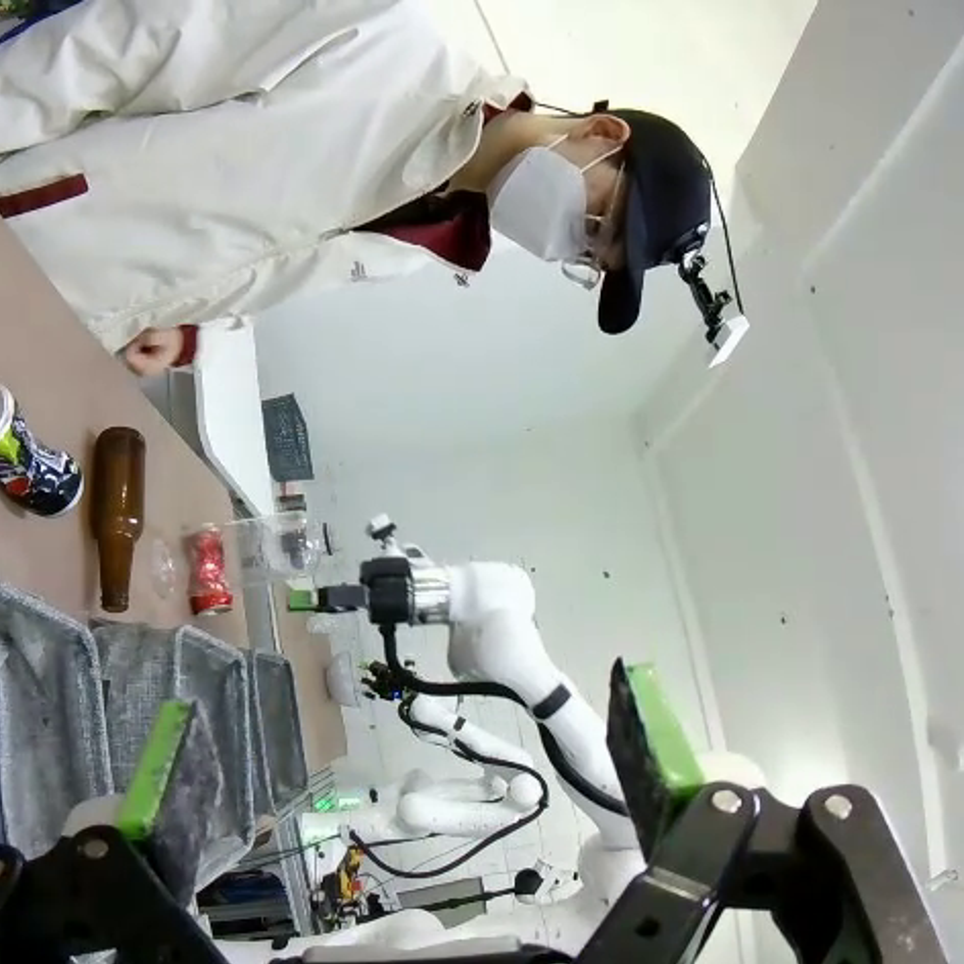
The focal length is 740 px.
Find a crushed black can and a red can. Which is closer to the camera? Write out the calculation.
Crushed black can: pixel (13, 454), depth ≈ 47.1 cm
Red can: pixel (209, 572), depth ≈ 99.7 cm
Comparison: 47.1 < 99.7
Closer to the camera: crushed black can
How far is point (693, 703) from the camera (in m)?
3.37
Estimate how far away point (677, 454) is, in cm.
351.6
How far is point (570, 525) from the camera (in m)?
3.77
